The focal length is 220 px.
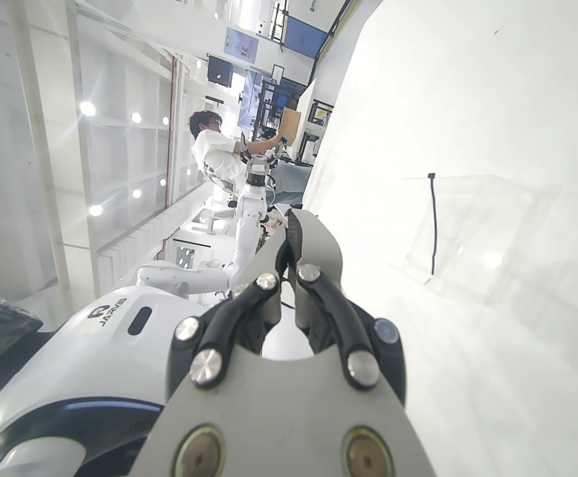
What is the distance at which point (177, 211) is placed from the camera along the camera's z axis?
5376mm

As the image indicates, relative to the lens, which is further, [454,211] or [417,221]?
[417,221]

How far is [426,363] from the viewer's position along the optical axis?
193mm

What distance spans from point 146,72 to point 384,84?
5.646 m

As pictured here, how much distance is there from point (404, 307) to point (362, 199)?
0.686ft

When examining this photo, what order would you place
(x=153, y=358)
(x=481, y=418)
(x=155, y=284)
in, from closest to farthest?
(x=481, y=418), (x=153, y=358), (x=155, y=284)

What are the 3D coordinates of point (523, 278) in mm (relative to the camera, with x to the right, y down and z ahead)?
(161, 36, 142)

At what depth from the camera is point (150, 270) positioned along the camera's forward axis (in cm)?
61.0

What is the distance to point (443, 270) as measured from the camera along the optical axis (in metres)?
0.199

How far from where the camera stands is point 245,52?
3.676m

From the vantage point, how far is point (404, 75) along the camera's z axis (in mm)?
337

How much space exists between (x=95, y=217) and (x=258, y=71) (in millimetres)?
4040

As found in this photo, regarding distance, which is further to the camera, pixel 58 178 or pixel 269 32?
pixel 269 32

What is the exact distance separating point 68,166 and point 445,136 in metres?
4.557

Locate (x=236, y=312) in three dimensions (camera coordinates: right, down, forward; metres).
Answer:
(-0.020, 0.031, 0.074)

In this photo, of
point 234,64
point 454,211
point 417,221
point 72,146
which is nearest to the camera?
point 454,211

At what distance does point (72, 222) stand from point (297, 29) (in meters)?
4.914

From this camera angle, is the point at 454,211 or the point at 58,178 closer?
the point at 454,211

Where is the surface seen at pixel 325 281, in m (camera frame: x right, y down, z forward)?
(0.014, 0.022, 0.084)

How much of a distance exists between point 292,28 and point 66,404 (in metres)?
4.755

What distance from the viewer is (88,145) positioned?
314.6cm

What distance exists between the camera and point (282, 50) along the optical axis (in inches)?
148.11

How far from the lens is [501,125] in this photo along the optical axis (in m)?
0.180
